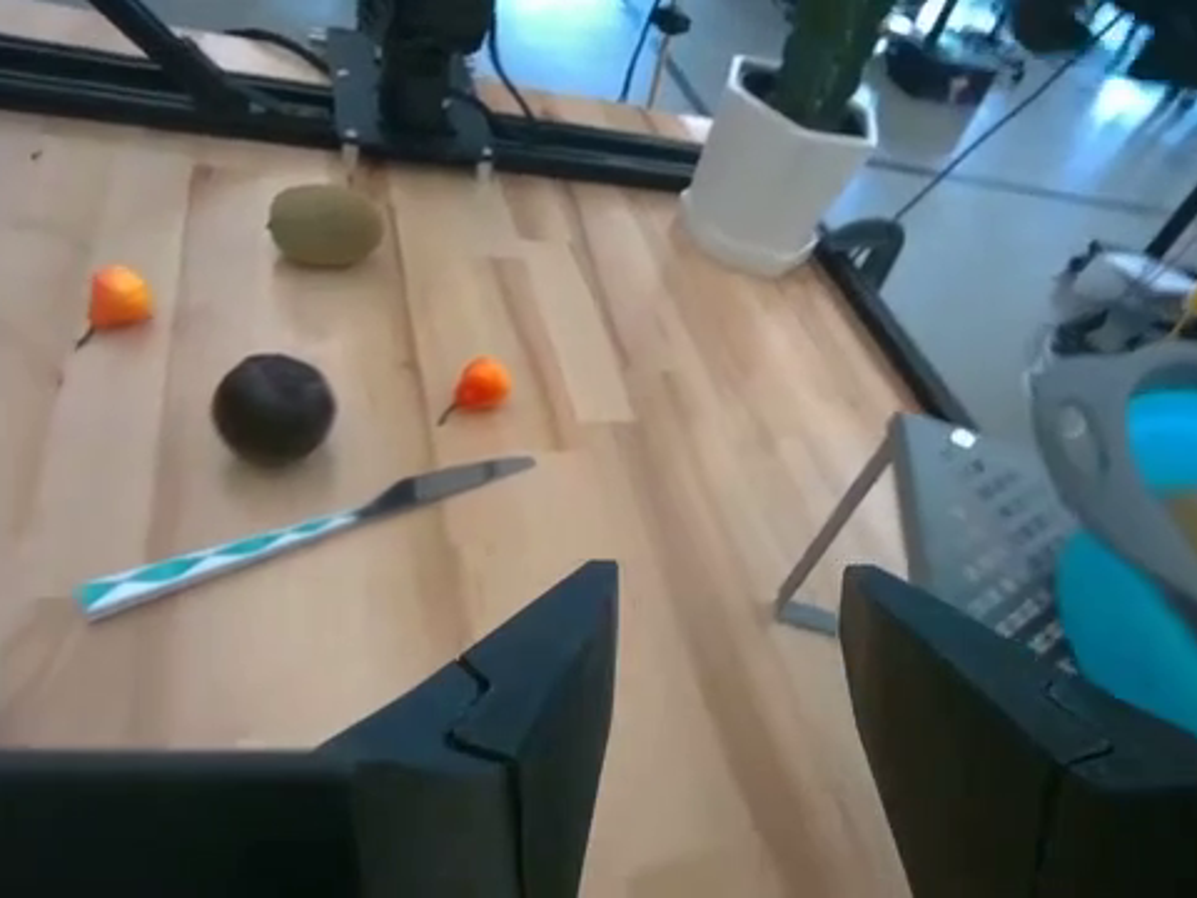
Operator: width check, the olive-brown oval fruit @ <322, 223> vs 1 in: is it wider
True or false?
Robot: true
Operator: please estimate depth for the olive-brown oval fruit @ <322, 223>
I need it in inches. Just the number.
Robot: 20.8
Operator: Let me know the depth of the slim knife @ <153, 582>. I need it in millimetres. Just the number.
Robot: 354
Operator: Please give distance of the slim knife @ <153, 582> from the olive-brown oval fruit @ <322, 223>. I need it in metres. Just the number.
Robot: 0.271
